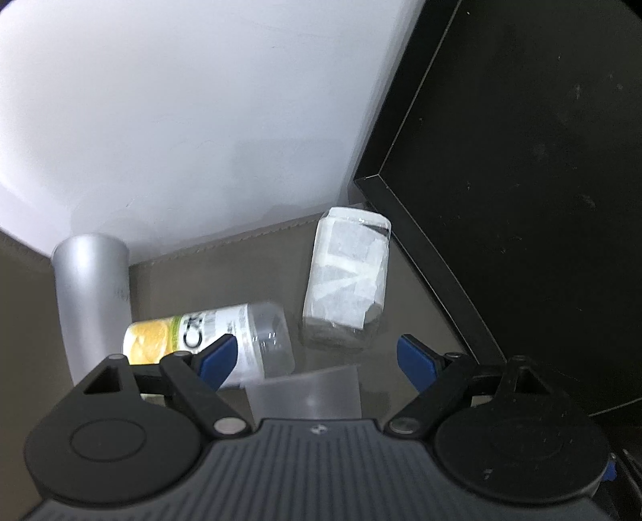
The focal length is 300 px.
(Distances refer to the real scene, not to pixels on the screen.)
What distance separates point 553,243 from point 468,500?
21.7cm

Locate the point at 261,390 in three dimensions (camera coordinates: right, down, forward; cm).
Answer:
(-3.5, 7.4, 17.1)

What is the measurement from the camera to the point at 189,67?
0.525 ft

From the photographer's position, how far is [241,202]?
0.988 ft

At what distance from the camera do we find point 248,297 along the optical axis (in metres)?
0.268

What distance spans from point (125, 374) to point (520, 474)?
0.348ft

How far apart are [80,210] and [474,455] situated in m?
0.330

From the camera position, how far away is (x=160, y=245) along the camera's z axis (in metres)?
0.305

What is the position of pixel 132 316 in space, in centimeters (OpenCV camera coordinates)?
(-17.8, 4.5, 24.6)

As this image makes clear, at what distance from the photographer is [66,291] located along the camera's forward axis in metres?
0.185

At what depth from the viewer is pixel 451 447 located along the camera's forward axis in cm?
5.0

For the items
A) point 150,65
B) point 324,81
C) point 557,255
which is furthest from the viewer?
point 324,81

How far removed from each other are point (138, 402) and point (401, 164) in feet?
0.989

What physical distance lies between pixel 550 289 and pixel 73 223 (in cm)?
44.5

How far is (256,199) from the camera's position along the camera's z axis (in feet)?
1.002

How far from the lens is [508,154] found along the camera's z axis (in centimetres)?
18.3

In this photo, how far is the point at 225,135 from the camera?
22.4 cm

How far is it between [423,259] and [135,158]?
11.26 inches

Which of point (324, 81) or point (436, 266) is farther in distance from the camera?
point (436, 266)

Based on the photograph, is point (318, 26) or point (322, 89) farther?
point (322, 89)

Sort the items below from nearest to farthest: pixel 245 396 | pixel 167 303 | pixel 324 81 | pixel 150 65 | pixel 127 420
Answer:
pixel 127 420 < pixel 150 65 < pixel 324 81 < pixel 245 396 < pixel 167 303

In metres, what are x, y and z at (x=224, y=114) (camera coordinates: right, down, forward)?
(-0.074, -0.123, 0.206)

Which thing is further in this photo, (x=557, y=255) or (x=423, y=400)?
(x=557, y=255)
